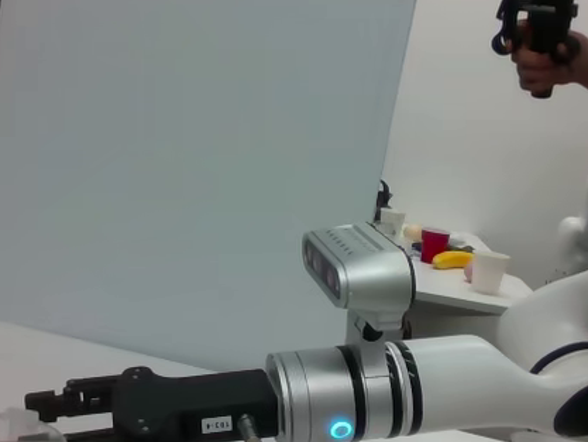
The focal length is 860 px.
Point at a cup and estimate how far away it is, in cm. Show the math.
Position in the image: (490, 264)
Edges: (484, 293), (492, 253)
Span in the image = √((492 − 484)² + (293 − 253)²) = 41 px
Physical span ≈ 8.7 cm
Depth = focal length × physical span / span in the image = 860 × 8.7 / 41 = 182.5 cm
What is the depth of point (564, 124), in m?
2.471
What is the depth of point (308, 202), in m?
0.834
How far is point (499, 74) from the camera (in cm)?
249.1
